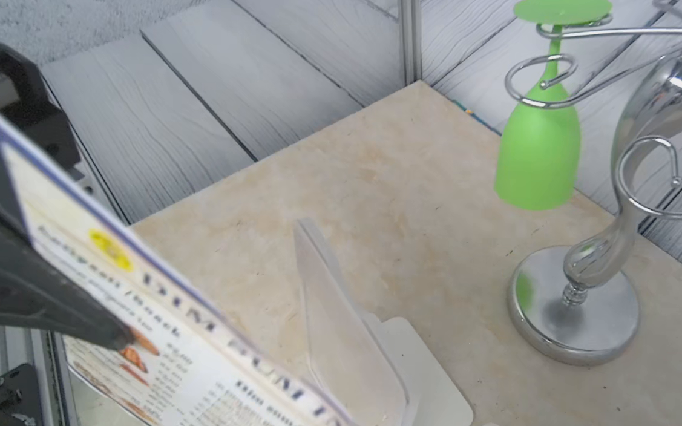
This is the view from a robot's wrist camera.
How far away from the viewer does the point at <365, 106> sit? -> About 32 in.
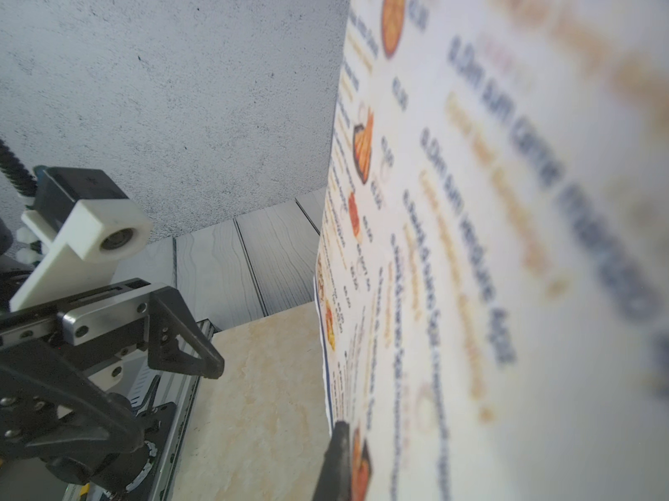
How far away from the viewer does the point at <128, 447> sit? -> About 6 in.
